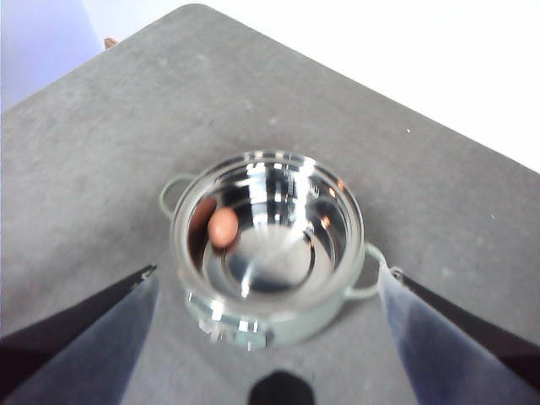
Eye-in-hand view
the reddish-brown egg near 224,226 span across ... 4 cm
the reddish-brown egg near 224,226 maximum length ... 6 cm
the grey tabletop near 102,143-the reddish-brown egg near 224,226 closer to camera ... The reddish-brown egg
